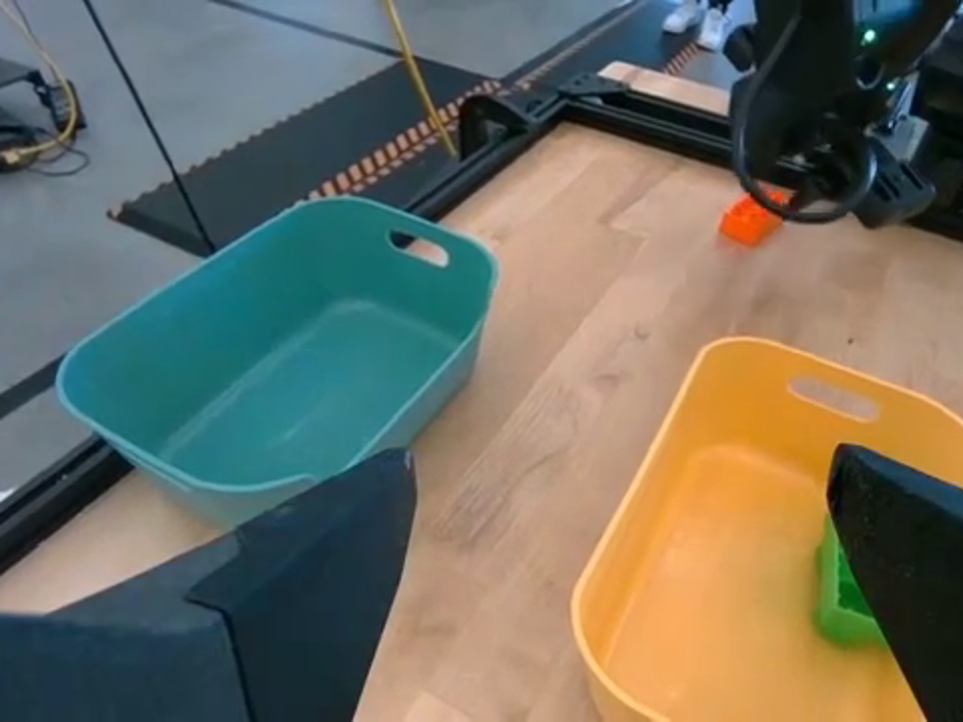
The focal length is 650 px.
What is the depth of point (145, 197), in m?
1.959
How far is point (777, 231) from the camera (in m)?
0.563
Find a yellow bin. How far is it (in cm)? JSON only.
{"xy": [707, 650], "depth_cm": 30.5}
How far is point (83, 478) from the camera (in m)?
0.329
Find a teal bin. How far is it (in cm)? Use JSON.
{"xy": [279, 370], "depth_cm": 40.8}
